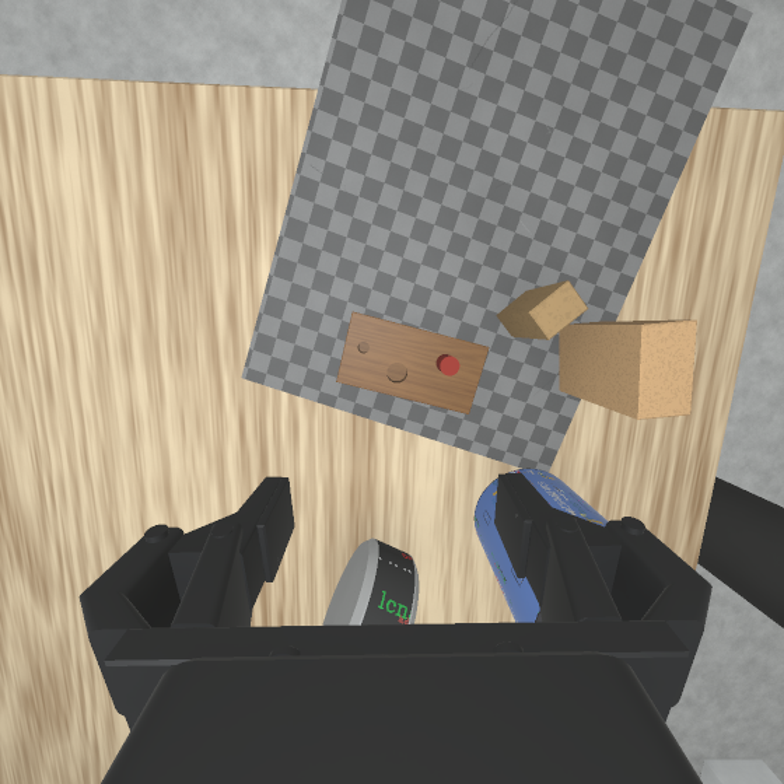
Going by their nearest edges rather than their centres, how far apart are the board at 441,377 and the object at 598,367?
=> 5 centimeters
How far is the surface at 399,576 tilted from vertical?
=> 15°
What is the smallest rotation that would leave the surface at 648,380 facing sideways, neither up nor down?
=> 88°
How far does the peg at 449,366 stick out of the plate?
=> 2 centimeters
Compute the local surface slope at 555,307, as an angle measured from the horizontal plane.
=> 0°
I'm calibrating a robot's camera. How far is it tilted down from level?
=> 79°
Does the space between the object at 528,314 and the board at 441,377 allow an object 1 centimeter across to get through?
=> yes
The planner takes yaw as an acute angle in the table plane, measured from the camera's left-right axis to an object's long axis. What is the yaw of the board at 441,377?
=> 14°
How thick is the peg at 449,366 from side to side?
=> 1 centimeter
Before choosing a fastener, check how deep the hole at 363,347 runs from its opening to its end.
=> 1 centimeter
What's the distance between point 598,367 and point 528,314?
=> 5 centimeters
